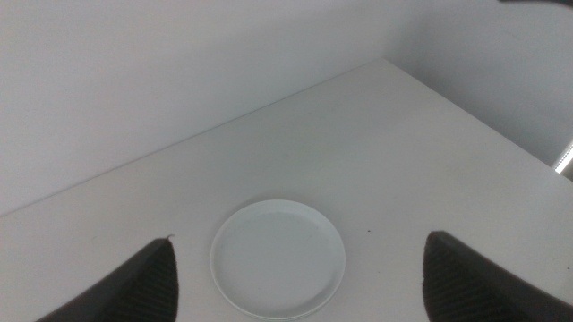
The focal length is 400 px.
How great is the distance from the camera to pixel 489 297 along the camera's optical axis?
84 mm

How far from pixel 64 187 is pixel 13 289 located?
174mm

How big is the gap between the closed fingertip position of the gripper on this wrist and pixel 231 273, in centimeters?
46.8

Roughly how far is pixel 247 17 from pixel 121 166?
33.0 centimetres

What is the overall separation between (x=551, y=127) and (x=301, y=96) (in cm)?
50.9

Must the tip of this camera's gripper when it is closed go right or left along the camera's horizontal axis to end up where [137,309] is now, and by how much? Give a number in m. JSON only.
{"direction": "left", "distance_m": 0.038}

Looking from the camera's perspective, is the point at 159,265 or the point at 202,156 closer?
the point at 159,265

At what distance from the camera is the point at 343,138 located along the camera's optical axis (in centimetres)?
75.2

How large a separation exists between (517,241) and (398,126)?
28.5cm

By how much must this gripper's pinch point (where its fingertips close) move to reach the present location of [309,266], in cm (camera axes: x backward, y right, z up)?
(-45.1, 2.2, -11.8)

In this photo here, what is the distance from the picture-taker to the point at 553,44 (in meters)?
0.755

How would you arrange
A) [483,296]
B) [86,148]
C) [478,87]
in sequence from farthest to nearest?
[478,87] > [86,148] > [483,296]

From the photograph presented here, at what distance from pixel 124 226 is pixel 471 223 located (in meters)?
0.530

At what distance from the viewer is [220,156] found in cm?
71.4

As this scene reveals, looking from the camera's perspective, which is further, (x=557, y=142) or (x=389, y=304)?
(x=557, y=142)

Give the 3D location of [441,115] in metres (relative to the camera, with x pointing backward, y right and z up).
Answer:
(-0.799, 0.296, 0.093)

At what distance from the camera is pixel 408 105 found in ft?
2.684

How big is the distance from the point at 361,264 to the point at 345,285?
4.2 centimetres

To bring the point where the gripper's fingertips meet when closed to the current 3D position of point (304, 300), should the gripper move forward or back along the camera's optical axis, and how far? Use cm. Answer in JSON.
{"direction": "forward", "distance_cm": 41.8}

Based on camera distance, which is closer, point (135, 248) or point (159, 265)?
point (159, 265)

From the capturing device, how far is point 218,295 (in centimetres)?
54.3

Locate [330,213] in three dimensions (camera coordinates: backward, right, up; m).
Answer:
(-0.637, 0.063, -0.079)

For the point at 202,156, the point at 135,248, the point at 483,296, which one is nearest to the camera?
the point at 483,296

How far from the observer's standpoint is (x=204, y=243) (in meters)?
0.597

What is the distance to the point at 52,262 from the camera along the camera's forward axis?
0.573 meters

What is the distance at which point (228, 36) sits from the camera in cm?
66.1

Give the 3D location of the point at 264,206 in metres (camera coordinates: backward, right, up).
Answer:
(-0.626, -0.041, -0.067)
